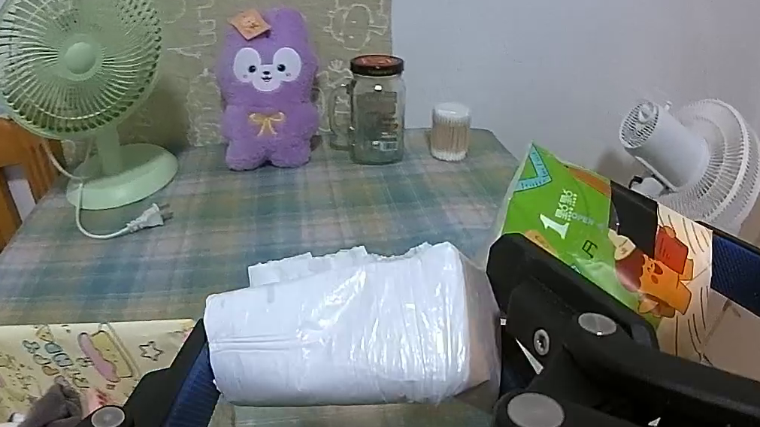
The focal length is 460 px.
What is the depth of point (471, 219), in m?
0.515
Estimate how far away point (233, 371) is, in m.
0.098
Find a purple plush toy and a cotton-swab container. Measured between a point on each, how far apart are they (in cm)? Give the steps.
Purple plush toy: at (270, 96), depth ≈ 59.0 cm
Cotton-swab container: at (452, 131), depth ≈ 62.6 cm
Difference across the image ≈ 25.0 cm
Depth difference = 62.6 − 59.0 = 3.6 cm
Distance = √(difference across the image² + depth difference²) = √(25.0² + 3.6²) = 25.3 cm
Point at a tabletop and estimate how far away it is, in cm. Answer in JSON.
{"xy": [270, 224], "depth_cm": 51.5}
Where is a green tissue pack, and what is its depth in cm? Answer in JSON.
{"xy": [578, 216], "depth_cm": 12.0}
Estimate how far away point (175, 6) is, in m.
0.596
